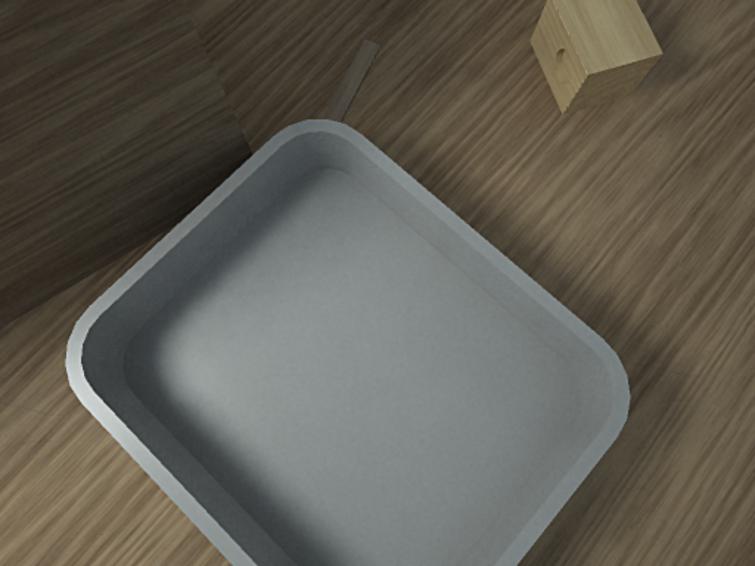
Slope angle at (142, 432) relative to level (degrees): 89
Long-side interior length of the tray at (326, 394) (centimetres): 23
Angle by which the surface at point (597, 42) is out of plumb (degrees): 90
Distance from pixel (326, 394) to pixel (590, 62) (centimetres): 26
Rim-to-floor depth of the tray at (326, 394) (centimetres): 5
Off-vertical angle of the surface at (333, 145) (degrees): 0
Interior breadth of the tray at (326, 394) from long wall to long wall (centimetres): 19
